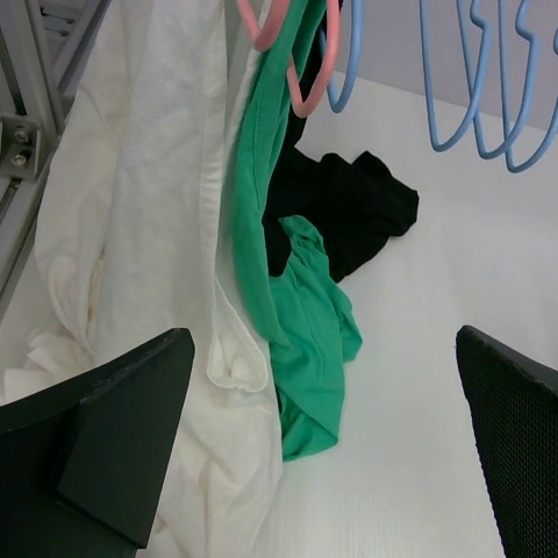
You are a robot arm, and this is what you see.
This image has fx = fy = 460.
Suppose the image were accidentally flipped left-to-right. On which side of centre would the white garment at x=138, y=257 then be, right or left? -> right
With x growing to the right, is centre_x minus the white garment at x=138, y=257's x greater than zero? -> yes
